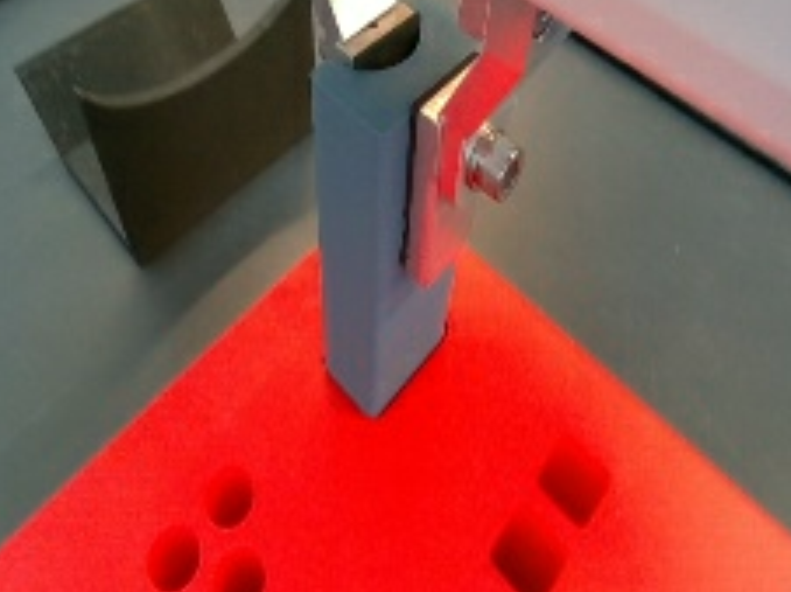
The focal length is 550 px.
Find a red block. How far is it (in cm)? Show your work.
Position in the image: (516, 565)
Edge pixels: (40, 514), (761, 514)
Apparent size = 761 - 40 = 721 px
True size ≈ 21.8 cm
Distance = focal length · true size / apparent size = 550 · 21.8 / 721 = 16.6 cm
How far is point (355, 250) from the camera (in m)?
0.145
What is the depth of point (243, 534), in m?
0.162
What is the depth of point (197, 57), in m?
0.330
